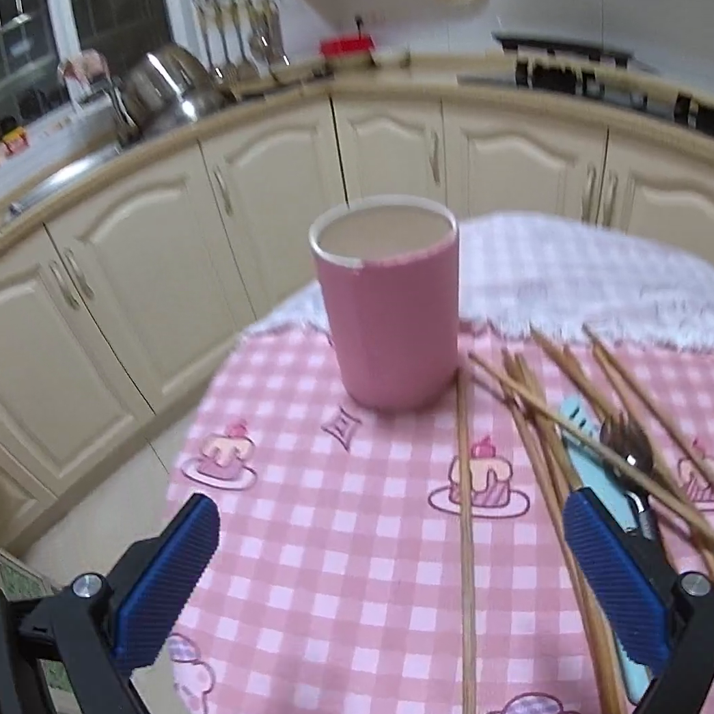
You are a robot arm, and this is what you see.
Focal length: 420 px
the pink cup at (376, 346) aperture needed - 7.4cm
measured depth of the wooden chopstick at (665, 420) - 23.6cm
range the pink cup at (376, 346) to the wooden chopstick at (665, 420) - 19.5cm
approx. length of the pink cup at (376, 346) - 13.4cm
